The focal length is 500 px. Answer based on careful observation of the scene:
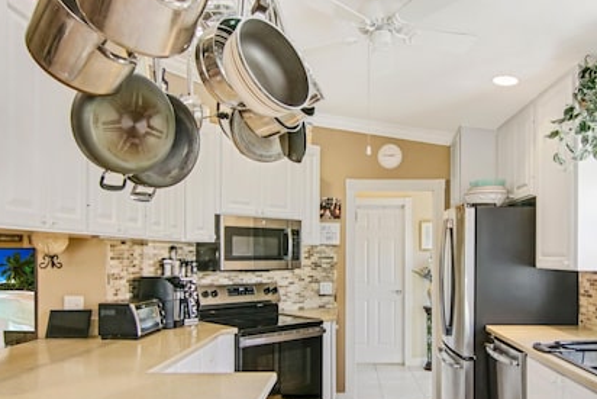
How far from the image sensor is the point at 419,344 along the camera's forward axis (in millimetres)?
5827

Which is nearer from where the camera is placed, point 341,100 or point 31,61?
point 31,61

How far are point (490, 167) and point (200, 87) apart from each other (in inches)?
92.2

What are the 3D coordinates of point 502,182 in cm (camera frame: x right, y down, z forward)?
(154, -13, 368)

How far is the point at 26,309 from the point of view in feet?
9.63

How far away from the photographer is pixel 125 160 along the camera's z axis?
177 centimetres

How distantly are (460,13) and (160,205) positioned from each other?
1890 millimetres

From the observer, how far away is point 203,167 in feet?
11.2

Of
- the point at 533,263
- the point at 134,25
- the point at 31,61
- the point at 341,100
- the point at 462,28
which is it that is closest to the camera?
the point at 134,25

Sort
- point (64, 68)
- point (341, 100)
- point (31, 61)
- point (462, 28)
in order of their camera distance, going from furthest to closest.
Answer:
1. point (341, 100)
2. point (462, 28)
3. point (31, 61)
4. point (64, 68)

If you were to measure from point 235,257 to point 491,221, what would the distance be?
5.78 feet

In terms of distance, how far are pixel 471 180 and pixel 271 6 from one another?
296 centimetres

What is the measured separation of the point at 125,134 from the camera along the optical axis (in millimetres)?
1806

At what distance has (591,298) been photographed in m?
2.90

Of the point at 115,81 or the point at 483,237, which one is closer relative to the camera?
the point at 115,81

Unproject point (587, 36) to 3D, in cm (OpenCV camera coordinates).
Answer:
(139, -78, 236)

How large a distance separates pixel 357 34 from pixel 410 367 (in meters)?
4.31

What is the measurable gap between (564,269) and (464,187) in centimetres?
146

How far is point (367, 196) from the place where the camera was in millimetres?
6060

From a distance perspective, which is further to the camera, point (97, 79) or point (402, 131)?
point (402, 131)

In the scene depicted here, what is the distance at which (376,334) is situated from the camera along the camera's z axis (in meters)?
5.93

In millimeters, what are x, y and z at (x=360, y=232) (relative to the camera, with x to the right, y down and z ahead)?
(758, 410, 6081)

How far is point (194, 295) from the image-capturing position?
10.6 ft
